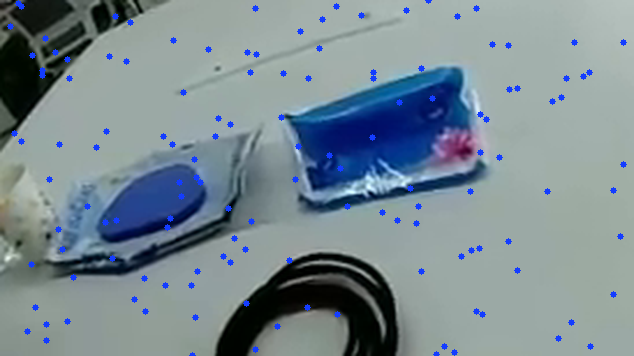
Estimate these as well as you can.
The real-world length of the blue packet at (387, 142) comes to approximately 5.2 inches.
